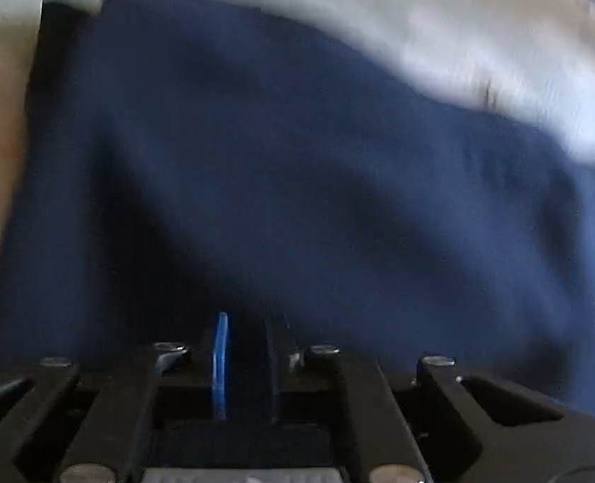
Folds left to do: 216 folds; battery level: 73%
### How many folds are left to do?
There are 216 folds left to do.

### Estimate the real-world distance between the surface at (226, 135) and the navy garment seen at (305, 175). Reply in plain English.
They're about 4 centimetres apart.

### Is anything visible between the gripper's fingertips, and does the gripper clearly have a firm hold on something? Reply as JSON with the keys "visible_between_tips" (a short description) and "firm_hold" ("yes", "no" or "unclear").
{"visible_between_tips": "dark fabric", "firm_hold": "unclear"}

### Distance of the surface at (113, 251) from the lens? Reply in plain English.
19 centimetres from the camera.

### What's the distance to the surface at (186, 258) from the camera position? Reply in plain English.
About 20 centimetres.

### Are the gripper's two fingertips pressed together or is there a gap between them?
There is a gap between the two fingertips.

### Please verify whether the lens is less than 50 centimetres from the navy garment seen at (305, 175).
yes

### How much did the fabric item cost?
Can't tell from the photo.

